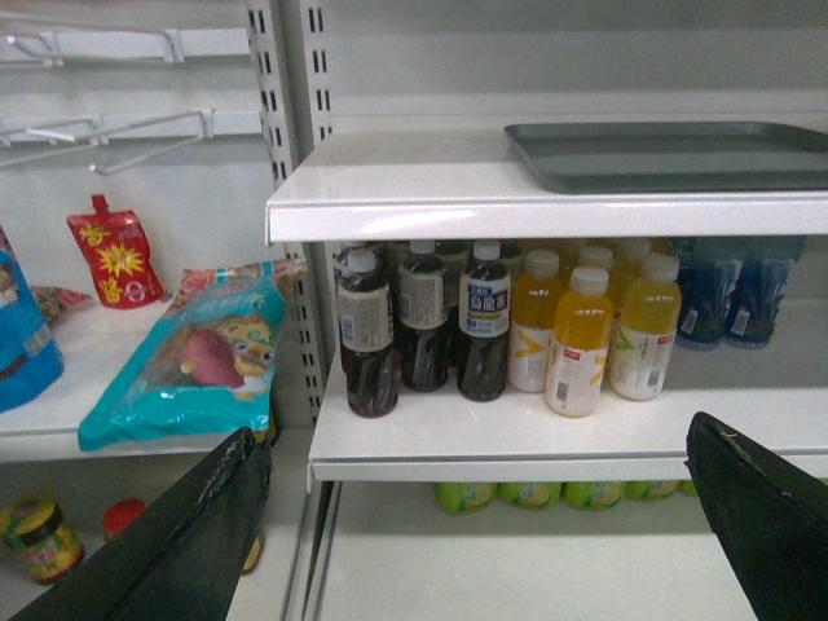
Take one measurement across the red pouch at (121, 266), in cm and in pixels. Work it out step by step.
True span ≈ 17.2 cm
Edges: (93, 197), (138, 306)
Span in the image = sqrt((138 - 93)^2 + (306 - 197)^2) = 118 px
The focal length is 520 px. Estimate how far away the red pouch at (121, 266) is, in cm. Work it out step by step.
Distance from the camera = focal length * true span / span in the image = 520 * 17.2 / 118 = 75.8 cm
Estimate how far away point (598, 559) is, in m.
0.77
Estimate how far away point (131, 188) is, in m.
0.79
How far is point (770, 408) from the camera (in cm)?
66.7
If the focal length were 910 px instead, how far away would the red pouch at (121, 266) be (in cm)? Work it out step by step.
Distance from the camera = focal length * true span / span in the image = 910 * 17.2 / 118 = 132.6 cm
